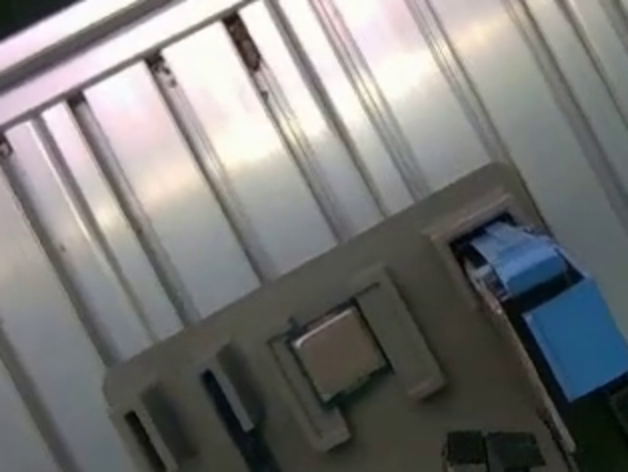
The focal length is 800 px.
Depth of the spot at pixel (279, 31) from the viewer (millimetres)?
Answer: 365 millimetres
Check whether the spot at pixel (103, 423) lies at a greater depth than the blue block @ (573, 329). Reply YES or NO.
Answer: YES
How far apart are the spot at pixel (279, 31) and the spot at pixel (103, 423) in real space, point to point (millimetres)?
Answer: 196 millimetres
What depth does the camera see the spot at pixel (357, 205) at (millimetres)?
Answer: 365 millimetres
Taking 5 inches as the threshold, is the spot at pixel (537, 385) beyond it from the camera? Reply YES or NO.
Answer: YES
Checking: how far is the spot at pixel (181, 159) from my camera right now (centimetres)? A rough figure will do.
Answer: 37 centimetres
